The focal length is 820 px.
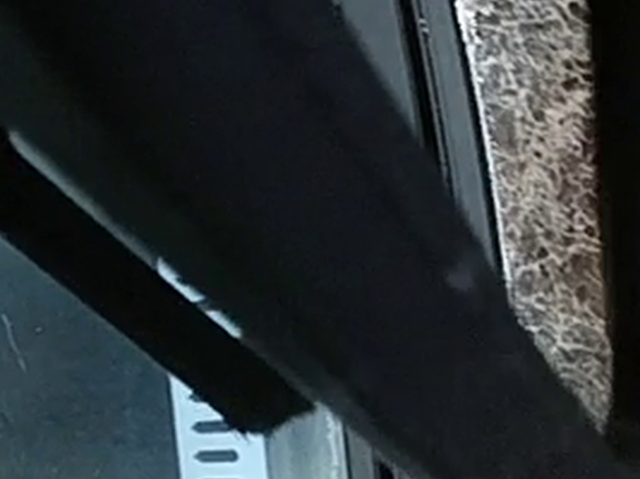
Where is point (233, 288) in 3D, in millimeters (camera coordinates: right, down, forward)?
(-5, 3, 43)

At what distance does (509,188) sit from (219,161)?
221 mm

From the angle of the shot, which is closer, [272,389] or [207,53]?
[207,53]

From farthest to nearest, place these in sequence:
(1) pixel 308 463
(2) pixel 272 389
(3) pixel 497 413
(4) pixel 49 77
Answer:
(1) pixel 308 463 → (2) pixel 272 389 → (3) pixel 497 413 → (4) pixel 49 77

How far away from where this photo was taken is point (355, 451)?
265 millimetres

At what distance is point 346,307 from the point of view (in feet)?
0.146

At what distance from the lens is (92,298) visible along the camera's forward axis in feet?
0.348

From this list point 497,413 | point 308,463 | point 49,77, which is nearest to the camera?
point 49,77

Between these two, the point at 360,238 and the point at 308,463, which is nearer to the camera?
the point at 360,238

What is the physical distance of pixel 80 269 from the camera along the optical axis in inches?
4.11

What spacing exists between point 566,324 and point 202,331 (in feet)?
0.515

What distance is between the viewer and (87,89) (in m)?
0.034

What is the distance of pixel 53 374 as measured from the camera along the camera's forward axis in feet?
1.067

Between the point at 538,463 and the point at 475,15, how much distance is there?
218 mm

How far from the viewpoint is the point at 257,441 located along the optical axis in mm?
280

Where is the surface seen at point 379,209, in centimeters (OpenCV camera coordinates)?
(0.3, -0.2, 4.3)

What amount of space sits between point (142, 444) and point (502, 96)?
0.598 ft

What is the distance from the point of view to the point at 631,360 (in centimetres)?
6.5

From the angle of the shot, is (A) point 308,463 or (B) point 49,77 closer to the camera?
(B) point 49,77

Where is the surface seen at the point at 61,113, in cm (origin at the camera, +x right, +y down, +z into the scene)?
(-1.2, -0.6, 3.6)

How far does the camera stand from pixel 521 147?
0.812ft

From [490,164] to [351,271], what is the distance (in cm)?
21.6

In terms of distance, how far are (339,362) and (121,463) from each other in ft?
0.931
